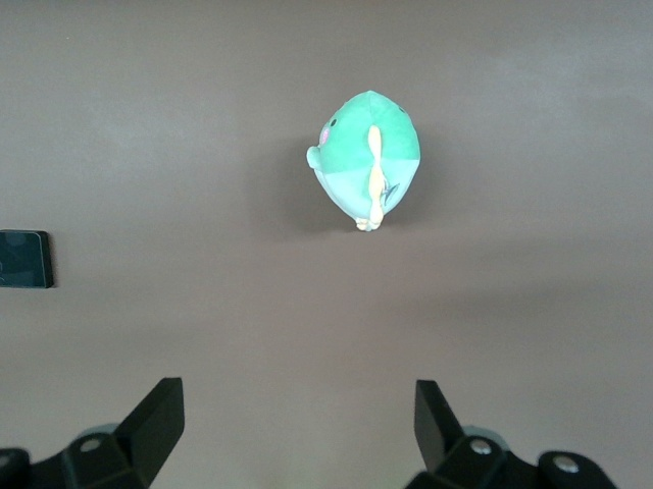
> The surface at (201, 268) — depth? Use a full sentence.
The camera sees the surface at (201, 268) at a depth of 57.9 centimetres.
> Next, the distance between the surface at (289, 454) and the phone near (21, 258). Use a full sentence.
The surface at (289, 454) and the phone near (21, 258) sit about 50.1 centimetres from each other.
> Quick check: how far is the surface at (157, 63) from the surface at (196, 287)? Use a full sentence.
distance from the surface at (157, 63) to the surface at (196, 287) is roughly 31.5 centimetres
